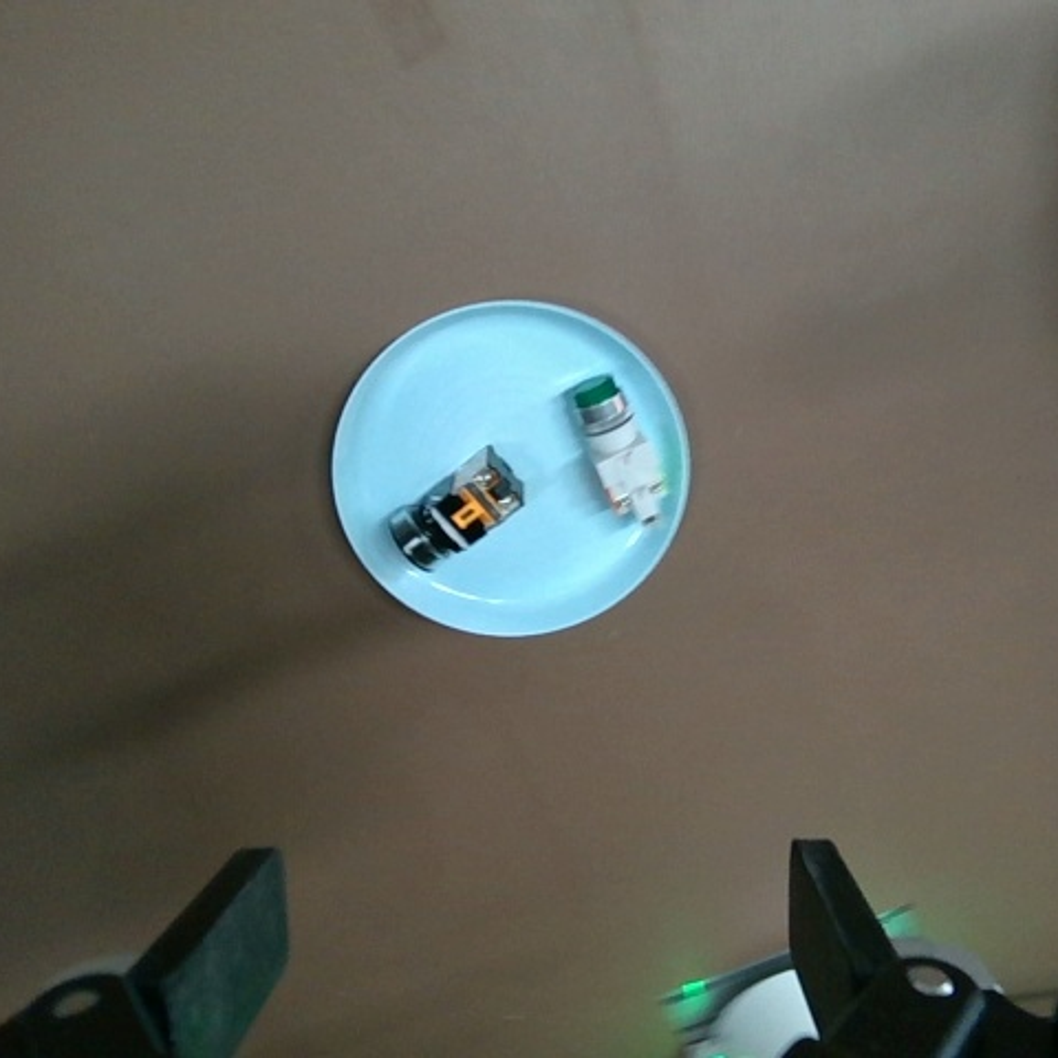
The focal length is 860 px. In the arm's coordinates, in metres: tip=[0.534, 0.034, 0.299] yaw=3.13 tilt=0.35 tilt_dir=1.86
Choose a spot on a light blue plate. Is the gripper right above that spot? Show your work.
Light blue plate: pixel (481, 375)
Going straight down, the gripper lands at: (510, 414)
Error right in the picture ≈ -0.013 m
Error up in the picture ≈ 0.022 m
Picture right, in the arm's axes = (cos(yaw), sin(yaw)) = (cos(3.13), sin(3.13)) = (-1.000, 0.012)
Picture up, in the arm's axes = (-sin(yaw), cos(yaw)) = (-0.012, -1.000)
Move = error right * picture right + error up * picture up = -0.013 * (-1.000, 0.012) + 0.022 * (-0.012, -1.000) = (0.013, -0.022) m
New position = tip + move = (0.534, 0.034) + (0.013, -0.022) = (0.547, 0.012) m
Length of the move = sqrt(0.013^2 + (-0.022)^2) = 0.026 m
Lined up (within 0.02 m)? 0.026 >= 0.02, so no
